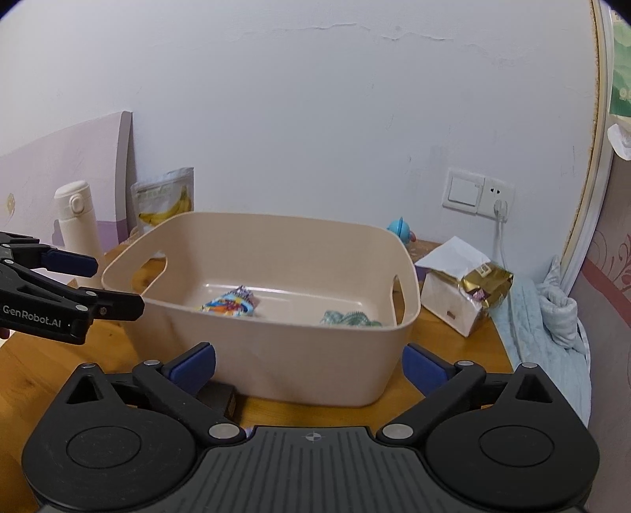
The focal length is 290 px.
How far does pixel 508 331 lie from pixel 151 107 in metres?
0.936

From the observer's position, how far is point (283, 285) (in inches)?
16.49

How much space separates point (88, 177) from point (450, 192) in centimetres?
92.8

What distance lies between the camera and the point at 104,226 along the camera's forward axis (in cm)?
64.5

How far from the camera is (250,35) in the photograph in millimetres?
462

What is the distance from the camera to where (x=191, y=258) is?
0.402 m

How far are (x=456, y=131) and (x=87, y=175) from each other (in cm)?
93.4

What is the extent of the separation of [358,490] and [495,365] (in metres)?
0.371

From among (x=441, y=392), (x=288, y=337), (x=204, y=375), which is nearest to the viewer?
(x=441, y=392)

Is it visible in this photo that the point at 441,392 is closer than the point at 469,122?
Yes

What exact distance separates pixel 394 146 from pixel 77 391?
0.625 metres

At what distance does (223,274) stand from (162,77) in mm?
546

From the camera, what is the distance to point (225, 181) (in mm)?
649

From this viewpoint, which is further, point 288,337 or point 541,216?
point 541,216

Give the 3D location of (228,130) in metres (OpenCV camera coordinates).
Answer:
(-0.191, -0.331, 0.585)

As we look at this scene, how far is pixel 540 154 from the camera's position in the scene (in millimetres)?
478

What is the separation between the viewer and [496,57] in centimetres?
39.5

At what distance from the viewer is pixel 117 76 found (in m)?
0.520

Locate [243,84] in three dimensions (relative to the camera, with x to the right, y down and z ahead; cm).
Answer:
(-15.0, -41.9, 52.5)

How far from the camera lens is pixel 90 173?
0.602m

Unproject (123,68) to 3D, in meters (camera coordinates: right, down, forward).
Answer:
(-0.506, -0.559, 0.508)

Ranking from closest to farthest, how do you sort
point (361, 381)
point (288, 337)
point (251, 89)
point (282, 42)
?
point (288, 337), point (361, 381), point (282, 42), point (251, 89)

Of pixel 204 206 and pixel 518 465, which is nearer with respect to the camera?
pixel 518 465
